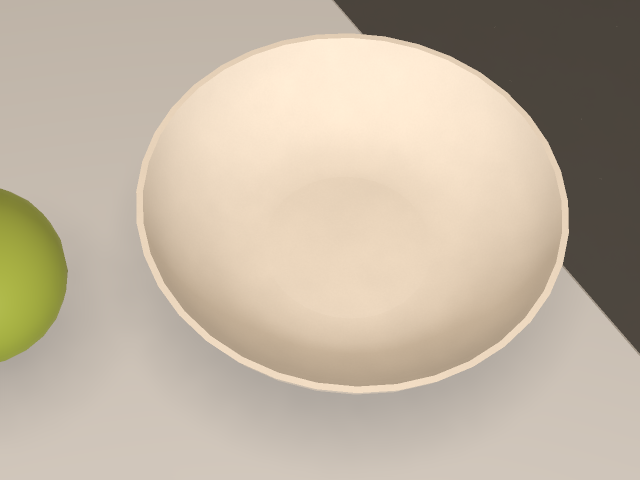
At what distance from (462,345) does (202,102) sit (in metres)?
0.171

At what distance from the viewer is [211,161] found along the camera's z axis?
24.20 inches

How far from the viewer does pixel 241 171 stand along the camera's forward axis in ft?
2.041

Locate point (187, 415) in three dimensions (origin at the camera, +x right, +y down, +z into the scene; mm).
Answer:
(-59, 78, 562)

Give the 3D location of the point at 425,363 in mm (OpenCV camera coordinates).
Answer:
(46, 54, 558)

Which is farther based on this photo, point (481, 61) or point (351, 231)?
point (481, 61)

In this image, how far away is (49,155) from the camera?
0.635 metres

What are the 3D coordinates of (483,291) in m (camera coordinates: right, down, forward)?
(0.076, 0.024, 0.588)

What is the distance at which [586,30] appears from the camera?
189.0 cm

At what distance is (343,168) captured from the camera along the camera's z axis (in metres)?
0.633

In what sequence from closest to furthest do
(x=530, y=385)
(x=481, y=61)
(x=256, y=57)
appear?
(x=530, y=385) < (x=256, y=57) < (x=481, y=61)

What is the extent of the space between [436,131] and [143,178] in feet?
0.497

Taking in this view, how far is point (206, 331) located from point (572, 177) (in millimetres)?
1276

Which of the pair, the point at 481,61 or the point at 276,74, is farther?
the point at 481,61

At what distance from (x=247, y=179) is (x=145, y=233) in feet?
0.262

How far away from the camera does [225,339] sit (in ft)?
1.812

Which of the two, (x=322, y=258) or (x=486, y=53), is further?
(x=486, y=53)

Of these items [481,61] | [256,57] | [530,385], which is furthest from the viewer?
[481,61]

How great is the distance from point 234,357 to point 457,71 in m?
0.190

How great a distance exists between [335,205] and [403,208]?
0.033 metres

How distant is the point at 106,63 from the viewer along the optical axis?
0.669 metres

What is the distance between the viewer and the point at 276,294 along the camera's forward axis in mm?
592

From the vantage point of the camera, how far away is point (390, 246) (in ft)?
2.000
